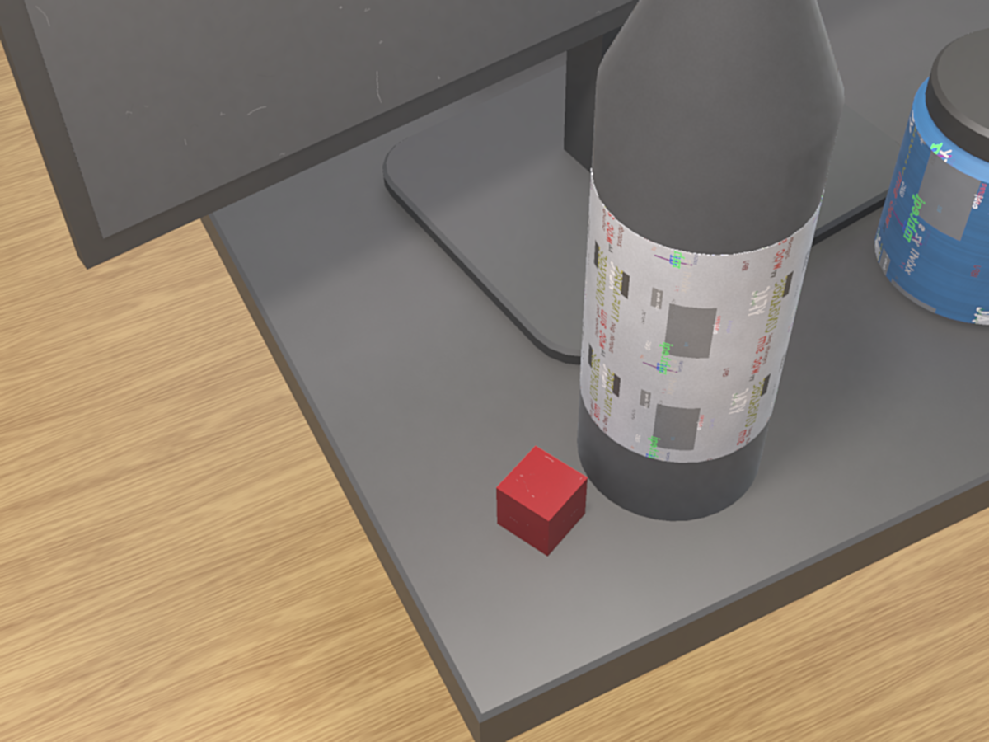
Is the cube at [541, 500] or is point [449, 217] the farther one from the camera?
My answer is point [449, 217].

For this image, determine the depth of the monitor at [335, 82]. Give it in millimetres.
500 millimetres, roughly.

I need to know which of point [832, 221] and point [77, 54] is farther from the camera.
That's point [832, 221].

